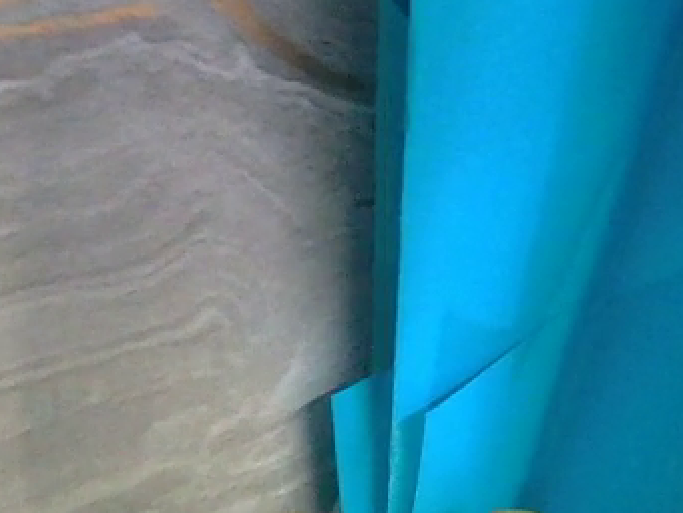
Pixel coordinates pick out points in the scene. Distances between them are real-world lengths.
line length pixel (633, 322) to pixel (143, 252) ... 6 cm.
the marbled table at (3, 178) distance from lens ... 6 cm.
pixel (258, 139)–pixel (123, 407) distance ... 3 cm.
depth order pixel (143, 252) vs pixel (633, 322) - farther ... Pixel (633, 322).
